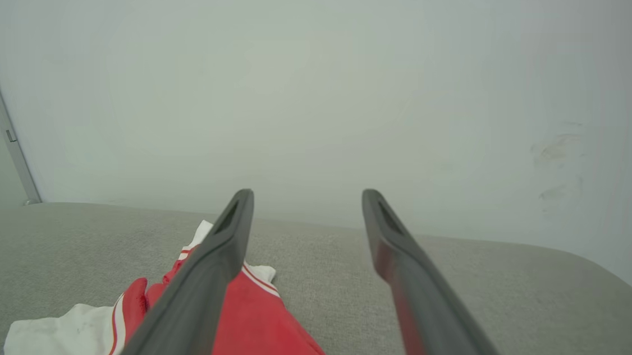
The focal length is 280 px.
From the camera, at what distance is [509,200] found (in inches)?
23.00

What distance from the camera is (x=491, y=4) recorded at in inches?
18.85

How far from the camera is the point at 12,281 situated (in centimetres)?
29.8

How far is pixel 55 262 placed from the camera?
13.23 inches

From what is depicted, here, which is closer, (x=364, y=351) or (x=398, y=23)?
(x=364, y=351)

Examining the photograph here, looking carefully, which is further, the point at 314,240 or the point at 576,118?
the point at 576,118

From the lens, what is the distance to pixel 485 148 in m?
0.56

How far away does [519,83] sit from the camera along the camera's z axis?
20.20 inches

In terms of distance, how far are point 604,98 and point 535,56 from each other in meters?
0.15

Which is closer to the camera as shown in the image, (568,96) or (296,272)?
(296,272)

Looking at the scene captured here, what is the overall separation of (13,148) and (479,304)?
1177 mm

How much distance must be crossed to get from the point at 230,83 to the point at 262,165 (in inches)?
7.59

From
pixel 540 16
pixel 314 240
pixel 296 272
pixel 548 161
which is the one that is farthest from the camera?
pixel 548 161

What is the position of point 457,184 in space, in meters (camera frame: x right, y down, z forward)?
(0.299, 0.014, 0.588)

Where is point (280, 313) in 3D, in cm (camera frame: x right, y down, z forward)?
(-3.4, 13.1, 25.7)

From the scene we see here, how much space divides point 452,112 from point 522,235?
1.049 ft

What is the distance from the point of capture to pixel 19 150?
746mm

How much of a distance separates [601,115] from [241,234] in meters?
0.71

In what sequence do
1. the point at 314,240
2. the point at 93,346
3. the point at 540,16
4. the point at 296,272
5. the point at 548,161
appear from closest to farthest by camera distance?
the point at 93,346, the point at 296,272, the point at 314,240, the point at 540,16, the point at 548,161

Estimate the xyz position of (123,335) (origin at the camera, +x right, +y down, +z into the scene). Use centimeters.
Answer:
(-17.6, 14.5, 23.4)

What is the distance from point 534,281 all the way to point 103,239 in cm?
60.2

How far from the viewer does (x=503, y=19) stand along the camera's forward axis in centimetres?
48.4

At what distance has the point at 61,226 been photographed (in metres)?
0.43
